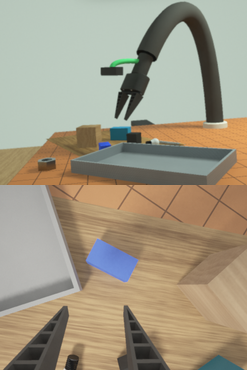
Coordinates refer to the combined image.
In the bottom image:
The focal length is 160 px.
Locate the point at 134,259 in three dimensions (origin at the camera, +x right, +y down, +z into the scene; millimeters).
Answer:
(11, -20, 186)

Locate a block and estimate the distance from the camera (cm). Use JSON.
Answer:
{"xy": [111, 260], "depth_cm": 18.2}

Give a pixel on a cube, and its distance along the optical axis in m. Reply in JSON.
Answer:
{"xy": [230, 287], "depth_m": 0.161}

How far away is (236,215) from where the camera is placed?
0.774 feet

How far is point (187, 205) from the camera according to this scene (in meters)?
0.226

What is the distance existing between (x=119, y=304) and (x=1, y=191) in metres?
0.195

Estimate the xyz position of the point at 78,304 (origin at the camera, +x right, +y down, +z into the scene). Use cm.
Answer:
(-5.7, 3.4, 19.8)

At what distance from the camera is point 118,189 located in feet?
0.700

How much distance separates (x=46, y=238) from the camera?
19.4cm

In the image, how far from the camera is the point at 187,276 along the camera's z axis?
8.54 inches

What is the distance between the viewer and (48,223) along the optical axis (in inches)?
7.68

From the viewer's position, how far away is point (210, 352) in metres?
0.221

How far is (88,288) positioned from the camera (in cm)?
20.1

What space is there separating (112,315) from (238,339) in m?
0.172
